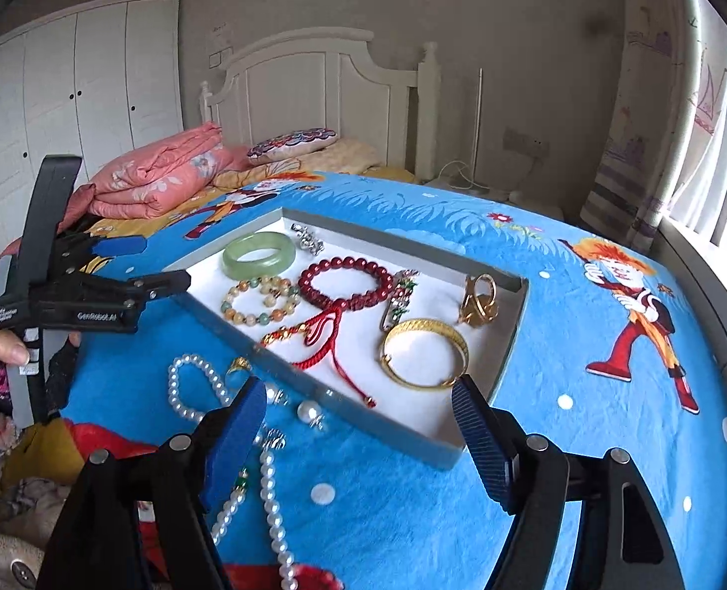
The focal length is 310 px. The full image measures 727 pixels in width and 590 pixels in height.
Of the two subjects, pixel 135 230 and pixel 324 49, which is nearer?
pixel 135 230

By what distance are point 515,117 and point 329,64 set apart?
32.14 inches

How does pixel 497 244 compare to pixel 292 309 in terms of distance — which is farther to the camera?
pixel 497 244

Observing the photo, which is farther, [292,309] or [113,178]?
[113,178]

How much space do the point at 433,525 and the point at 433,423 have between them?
0.062m

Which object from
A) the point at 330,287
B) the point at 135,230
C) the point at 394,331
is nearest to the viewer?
the point at 394,331

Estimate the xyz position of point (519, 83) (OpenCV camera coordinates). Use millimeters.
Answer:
(558, -760, 803)

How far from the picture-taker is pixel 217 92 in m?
1.509

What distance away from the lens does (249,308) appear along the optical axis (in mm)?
251

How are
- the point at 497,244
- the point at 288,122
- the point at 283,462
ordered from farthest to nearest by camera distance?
the point at 288,122, the point at 497,244, the point at 283,462

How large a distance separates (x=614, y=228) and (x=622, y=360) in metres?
0.652

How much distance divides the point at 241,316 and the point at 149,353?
9.0cm

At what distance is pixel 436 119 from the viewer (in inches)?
40.39

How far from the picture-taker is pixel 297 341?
0.222 m

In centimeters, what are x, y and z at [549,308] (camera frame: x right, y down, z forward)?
(17.7, 1.2, 25.4)

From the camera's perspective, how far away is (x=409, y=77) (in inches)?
38.19

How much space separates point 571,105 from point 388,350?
113.7 centimetres

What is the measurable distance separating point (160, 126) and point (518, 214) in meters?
2.442

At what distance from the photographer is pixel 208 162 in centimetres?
111.2

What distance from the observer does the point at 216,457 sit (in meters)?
0.066

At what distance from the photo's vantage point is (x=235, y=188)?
3.595 feet

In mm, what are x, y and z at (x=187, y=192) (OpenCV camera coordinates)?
(-702, -417, 1037)

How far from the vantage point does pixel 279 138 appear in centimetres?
109.8
